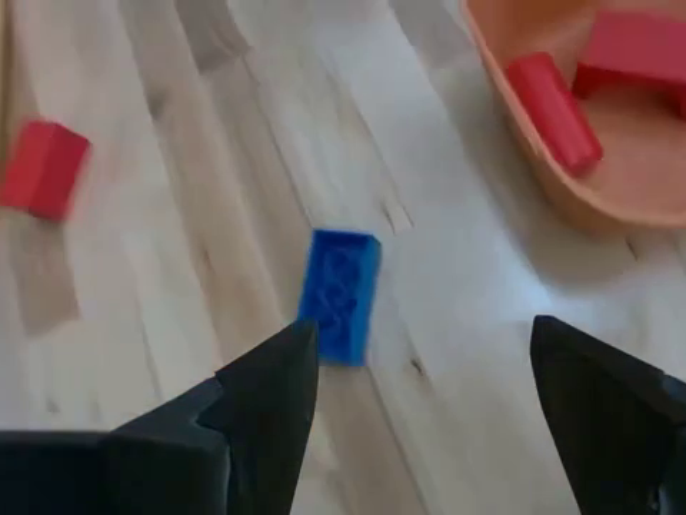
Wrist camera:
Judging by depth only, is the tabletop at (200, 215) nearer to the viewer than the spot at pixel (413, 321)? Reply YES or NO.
NO

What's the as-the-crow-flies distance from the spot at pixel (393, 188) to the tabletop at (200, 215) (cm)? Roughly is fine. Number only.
12

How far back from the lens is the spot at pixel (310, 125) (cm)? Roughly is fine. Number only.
28

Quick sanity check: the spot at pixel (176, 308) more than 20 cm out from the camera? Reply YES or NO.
YES

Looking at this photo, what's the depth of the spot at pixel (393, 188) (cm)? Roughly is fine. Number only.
26

